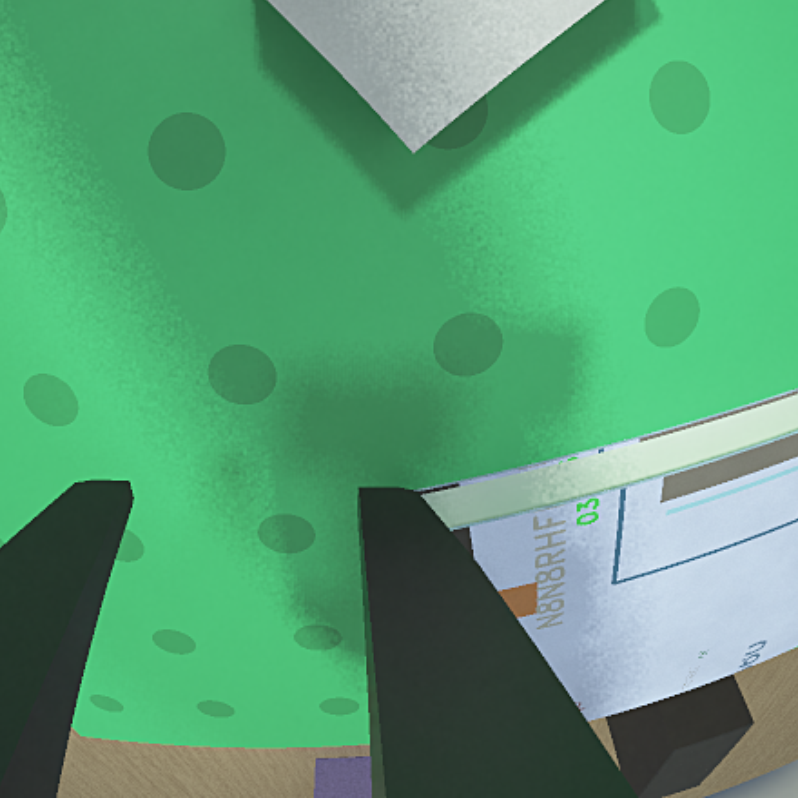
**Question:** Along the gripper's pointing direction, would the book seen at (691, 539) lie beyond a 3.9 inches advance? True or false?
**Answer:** False

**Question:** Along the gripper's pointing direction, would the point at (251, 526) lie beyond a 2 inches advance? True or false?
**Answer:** True

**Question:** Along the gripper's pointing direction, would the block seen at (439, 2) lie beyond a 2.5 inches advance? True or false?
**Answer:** False

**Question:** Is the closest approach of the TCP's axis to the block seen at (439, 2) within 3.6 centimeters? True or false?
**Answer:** False

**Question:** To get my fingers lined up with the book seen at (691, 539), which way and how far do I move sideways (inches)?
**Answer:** 4.9 inches right.

